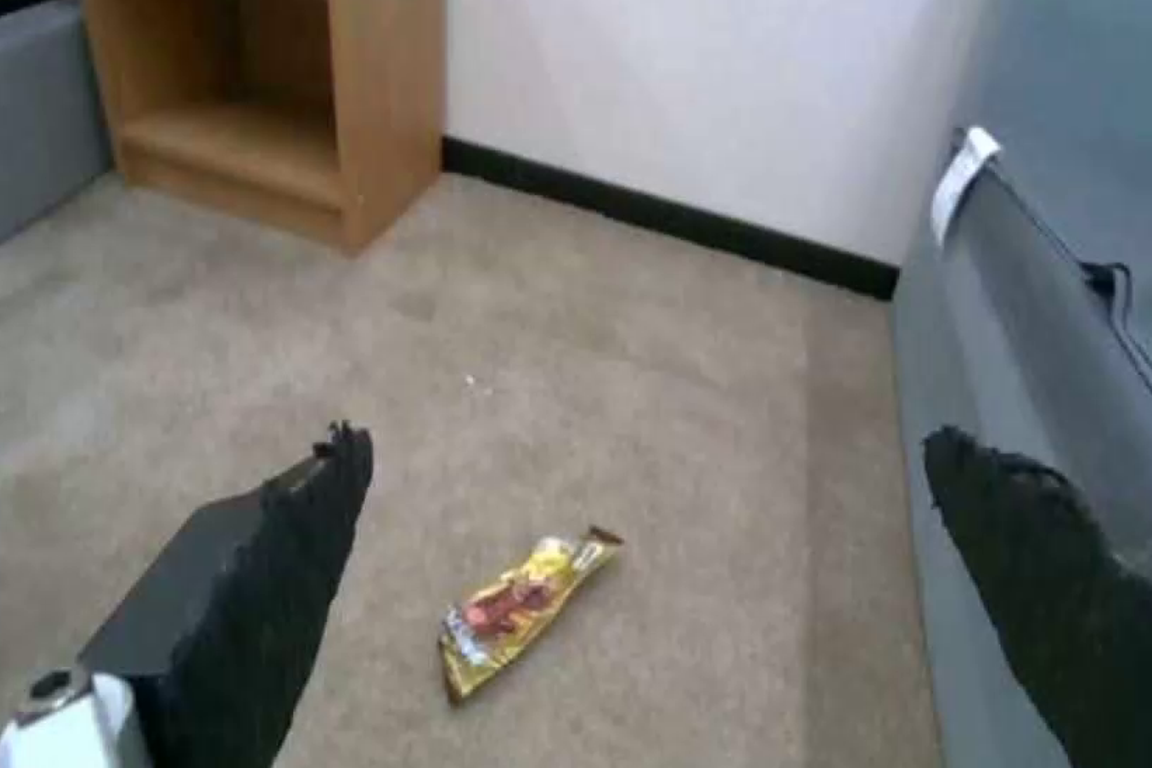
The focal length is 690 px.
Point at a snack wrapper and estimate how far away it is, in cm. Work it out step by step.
Position in the image: (505, 617)
Endpoints: (443, 665), (611, 533)
Apparent size = sqrt((611 - 443)^2 + (665 - 533)^2) = 214 px
True size: about 19.2 cm
Depth = focal length * true size / apparent size = 690 * 19.2 / 214 = 61.9 cm
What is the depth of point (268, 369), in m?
0.821
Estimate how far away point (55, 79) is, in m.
0.952
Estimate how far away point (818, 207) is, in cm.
114.4
